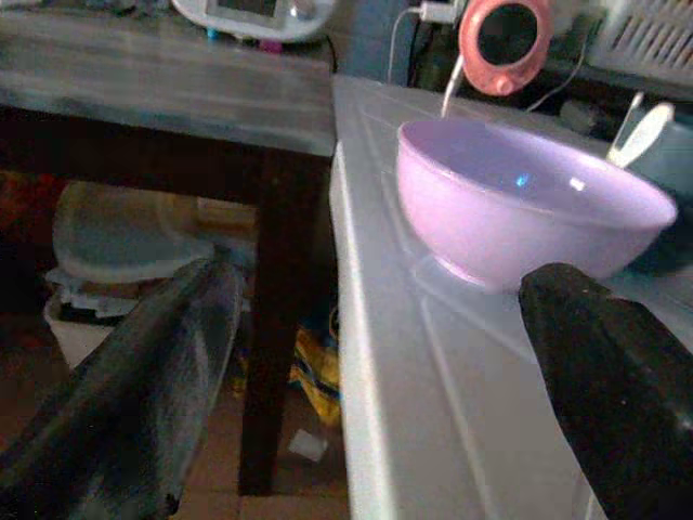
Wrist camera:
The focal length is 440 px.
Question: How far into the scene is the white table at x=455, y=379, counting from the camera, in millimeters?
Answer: 172 mm, roughly.

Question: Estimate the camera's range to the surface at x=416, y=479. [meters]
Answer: It's roughly 0.133 m from the lens.

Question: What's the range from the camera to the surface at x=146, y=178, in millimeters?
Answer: 437 mm or so.

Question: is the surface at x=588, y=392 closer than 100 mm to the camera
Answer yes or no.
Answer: Yes.

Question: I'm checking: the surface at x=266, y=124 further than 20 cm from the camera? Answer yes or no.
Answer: Yes.

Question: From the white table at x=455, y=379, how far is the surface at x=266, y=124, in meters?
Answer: About 0.307 m apart.

